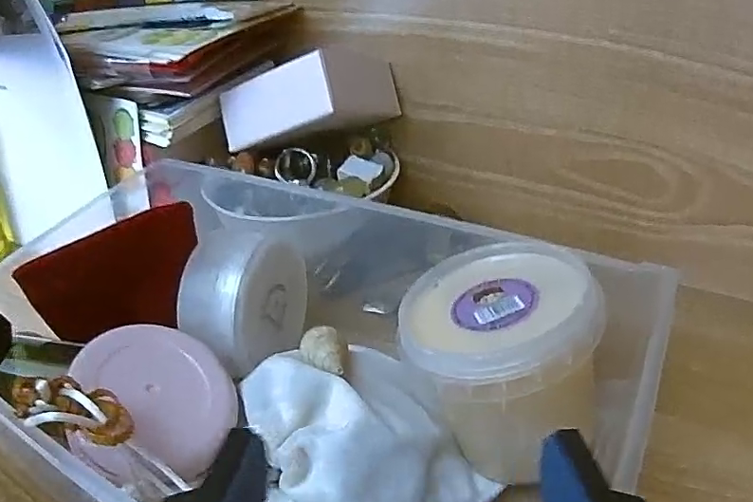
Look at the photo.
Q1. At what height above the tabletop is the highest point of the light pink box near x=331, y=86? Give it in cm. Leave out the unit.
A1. 11.6

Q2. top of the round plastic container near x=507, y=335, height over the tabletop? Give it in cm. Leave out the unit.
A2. 8.2

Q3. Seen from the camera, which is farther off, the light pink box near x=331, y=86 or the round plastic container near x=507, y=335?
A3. light pink box

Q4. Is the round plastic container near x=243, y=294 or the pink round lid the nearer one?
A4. pink round lid

